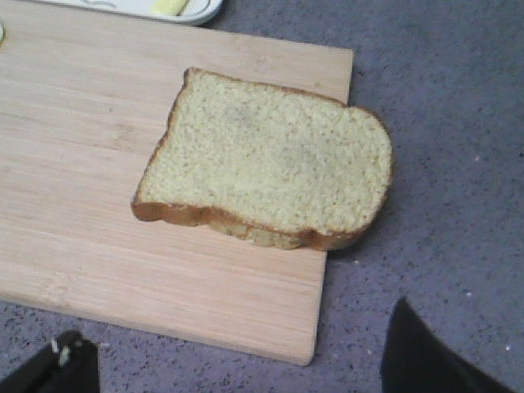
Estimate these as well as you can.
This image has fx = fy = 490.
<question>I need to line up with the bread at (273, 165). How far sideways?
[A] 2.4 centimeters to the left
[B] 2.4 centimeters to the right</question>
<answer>B</answer>
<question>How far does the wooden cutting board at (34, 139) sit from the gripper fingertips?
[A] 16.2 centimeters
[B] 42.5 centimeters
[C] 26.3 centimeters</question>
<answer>C</answer>
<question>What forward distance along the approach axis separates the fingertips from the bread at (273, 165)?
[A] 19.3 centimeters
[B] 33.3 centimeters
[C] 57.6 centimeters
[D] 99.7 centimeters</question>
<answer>A</answer>
